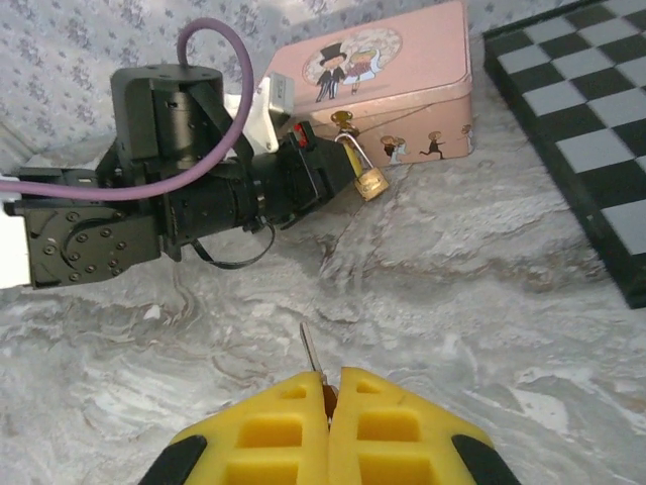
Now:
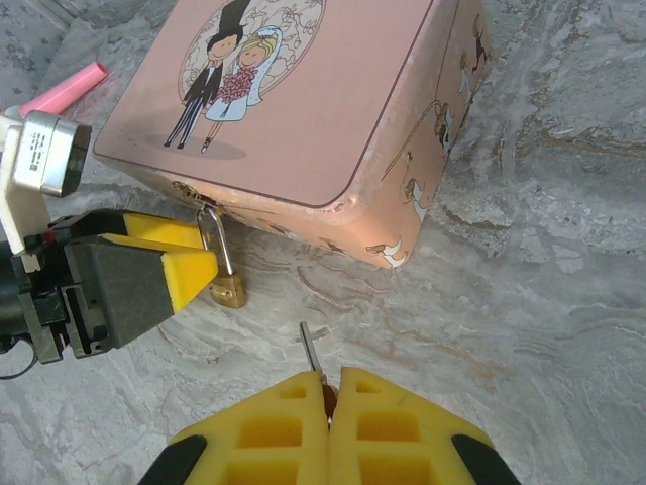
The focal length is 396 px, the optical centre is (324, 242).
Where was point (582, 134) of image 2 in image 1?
[399, 264]
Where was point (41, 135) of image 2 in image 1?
moved
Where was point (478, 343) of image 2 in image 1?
hidden
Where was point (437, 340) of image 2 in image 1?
hidden
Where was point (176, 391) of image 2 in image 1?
[95, 470]
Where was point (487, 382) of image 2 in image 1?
hidden
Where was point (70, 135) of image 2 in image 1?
moved
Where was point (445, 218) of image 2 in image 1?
[318, 317]
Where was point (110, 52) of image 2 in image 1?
hidden
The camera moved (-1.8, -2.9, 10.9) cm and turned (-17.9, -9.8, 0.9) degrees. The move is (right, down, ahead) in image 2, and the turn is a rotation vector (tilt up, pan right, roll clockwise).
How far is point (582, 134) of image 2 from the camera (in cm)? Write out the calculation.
Match in image 1: (399, 264)
Lens distortion: small
With the camera's turn undone = (399, 264) rotated by (17.9, 9.8, -0.9) degrees = (476, 134)
Disparity in x = 476 − 582 = -106 px
Pixels from centre = 476 − 324 = 152 px
Depth = (focal length × move right − pixels from centre × move ahead) / disparity = (396 × (-1.8) − 152 × 10.9) / (-106) = (-712.8 − 1656.8) / (-106) = -2369.6 / (-106) = 22.4 cm
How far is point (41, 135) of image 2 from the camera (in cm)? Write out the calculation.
Match in image 1: it moved, so can't triangulate
Depth ≈ 20.7 cm
